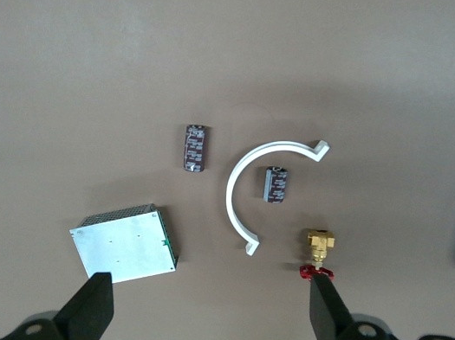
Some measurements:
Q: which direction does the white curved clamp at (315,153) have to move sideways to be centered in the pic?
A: Left
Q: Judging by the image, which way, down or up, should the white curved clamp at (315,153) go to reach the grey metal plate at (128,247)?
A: Down
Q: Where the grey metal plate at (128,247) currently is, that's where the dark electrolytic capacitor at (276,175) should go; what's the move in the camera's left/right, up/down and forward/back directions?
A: Left 0.210 m / down 0.105 m / forward 0.015 m
